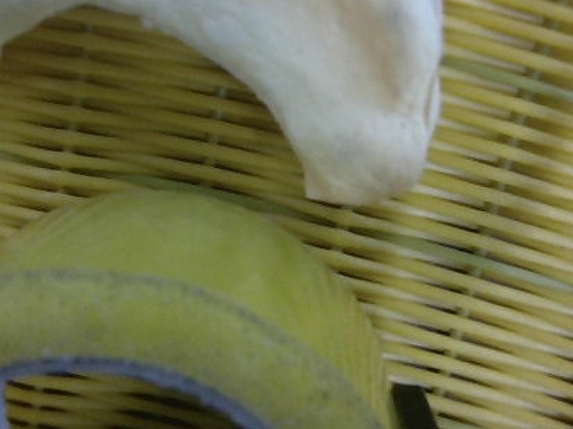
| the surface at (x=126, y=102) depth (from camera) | 15.0 cm |
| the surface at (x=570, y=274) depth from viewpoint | 15.3 cm |
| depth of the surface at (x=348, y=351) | 11.9 cm |
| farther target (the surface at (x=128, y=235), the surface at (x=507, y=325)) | The surface at (x=507, y=325) |
